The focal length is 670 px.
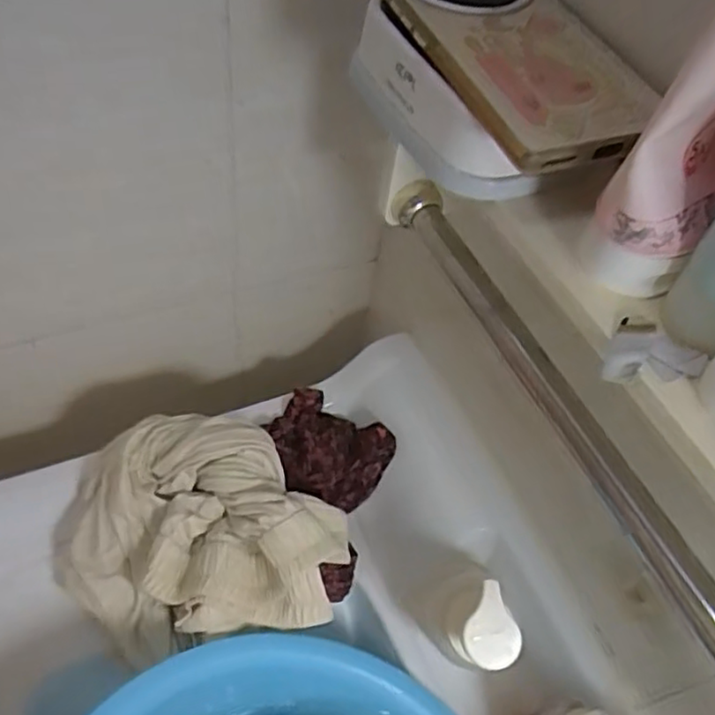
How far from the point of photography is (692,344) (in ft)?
0.849

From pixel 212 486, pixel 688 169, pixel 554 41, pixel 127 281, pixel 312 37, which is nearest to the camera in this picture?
pixel 688 169

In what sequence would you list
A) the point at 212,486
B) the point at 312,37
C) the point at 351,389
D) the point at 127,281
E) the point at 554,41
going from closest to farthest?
the point at 554,41
the point at 312,37
the point at 212,486
the point at 127,281
the point at 351,389

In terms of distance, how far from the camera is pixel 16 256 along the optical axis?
52.4 centimetres

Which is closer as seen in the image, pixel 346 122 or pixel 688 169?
pixel 688 169

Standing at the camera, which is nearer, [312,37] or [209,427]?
[312,37]

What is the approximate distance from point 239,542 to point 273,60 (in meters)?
0.357

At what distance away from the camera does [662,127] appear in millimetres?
214

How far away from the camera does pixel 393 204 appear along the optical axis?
0.411 metres

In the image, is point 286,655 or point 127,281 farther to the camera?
point 127,281

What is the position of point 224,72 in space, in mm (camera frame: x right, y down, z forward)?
(-96, -204, 474)

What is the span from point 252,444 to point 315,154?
24.3 centimetres

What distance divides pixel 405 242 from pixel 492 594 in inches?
14.26

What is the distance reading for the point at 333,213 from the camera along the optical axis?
0.612 meters

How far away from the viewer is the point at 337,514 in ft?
1.820

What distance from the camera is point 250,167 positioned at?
54.5cm

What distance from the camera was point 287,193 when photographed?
1.898ft

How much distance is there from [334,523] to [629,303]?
1.116ft

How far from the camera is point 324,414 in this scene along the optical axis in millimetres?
651

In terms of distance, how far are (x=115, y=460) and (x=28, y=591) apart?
0.427 feet

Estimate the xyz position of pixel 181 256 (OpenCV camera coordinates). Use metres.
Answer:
(-0.158, -0.090, 0.594)

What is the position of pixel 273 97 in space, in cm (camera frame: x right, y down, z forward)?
(-6.3, -19.6, 50.0)

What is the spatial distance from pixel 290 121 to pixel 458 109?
0.263 m
